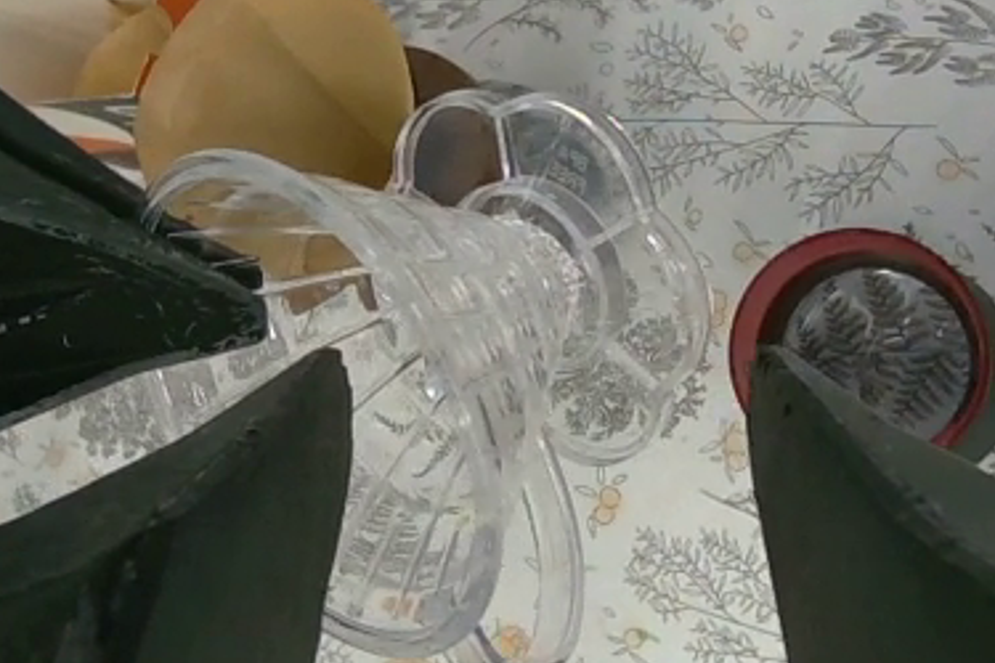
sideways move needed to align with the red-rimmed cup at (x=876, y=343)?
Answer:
13.1 centimeters right.
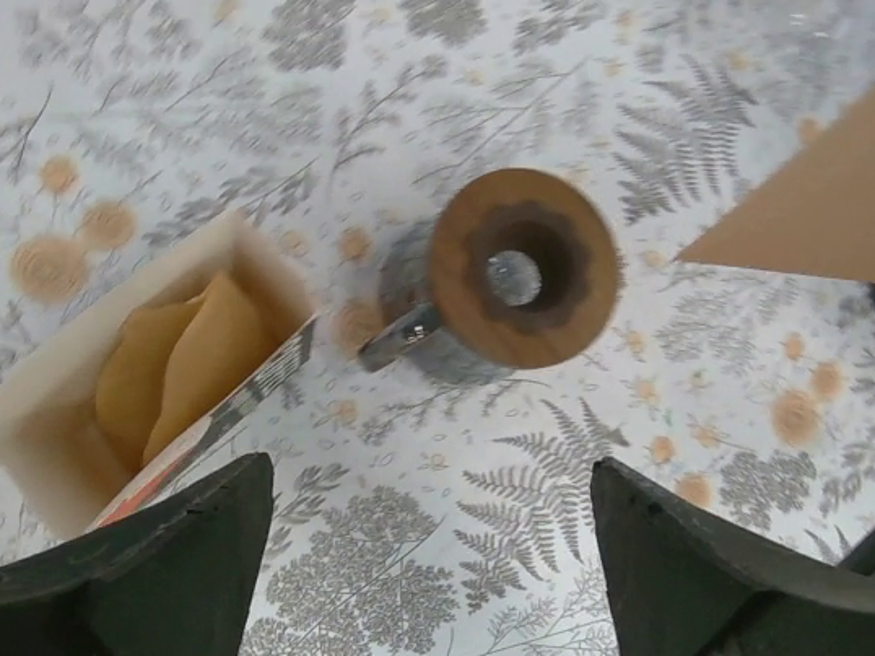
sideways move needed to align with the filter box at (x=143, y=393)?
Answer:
13.9 centimeters left.
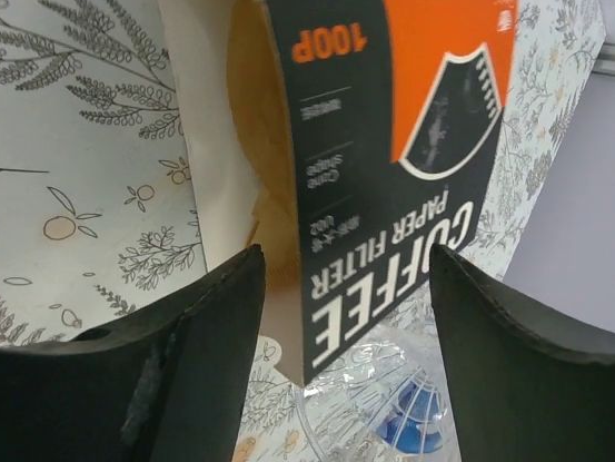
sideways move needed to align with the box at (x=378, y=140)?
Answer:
1.1 centimeters right.
